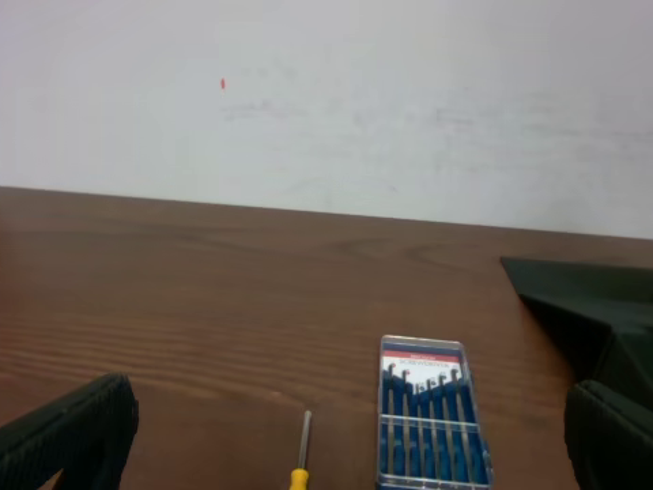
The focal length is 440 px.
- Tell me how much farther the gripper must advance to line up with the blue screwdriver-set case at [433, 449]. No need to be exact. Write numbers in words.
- one hundred twenty-four millimetres
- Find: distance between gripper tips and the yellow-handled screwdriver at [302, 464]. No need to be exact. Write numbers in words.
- two hundred sixteen millimetres
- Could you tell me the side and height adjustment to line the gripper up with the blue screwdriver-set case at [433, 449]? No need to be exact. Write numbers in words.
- right: fifty-two millimetres, down: one hundred sixty-eight millimetres
